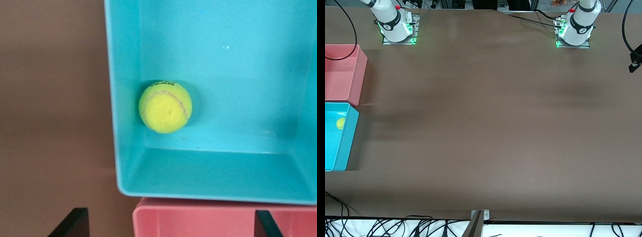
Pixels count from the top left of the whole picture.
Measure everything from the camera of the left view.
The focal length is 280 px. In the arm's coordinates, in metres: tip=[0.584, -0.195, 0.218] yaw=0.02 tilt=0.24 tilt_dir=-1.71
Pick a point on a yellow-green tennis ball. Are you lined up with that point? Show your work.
Yellow-green tennis ball: at (165, 107)
Going straight down, the gripper lands at: (187, 111)
Error right in the image ≈ -0.025 m
Error up in the image ≈ 0.007 m
Image right, in the arm's axes = (cos(yaw), sin(yaw)) = (cos(0.02), sin(0.02)) = (1.000, 0.020)
Image up, in the arm's axes = (-sin(yaw), cos(yaw)) = (-0.020, 1.000)
Move = error right · image right + error up · image up = -0.025 · (1.000, 0.020) + 0.007 · (-0.020, 1.000) = (-0.025, 0.007) m
New position = tip + move = (0.584, -0.195) + (-0.025, 0.007) = (0.559, -0.188) m
Length of the move = √((-0.025)² + 0.007²) = 0.026 m
Lined up (within 0.02 m)? 0.026 ≥ 0.02, so no
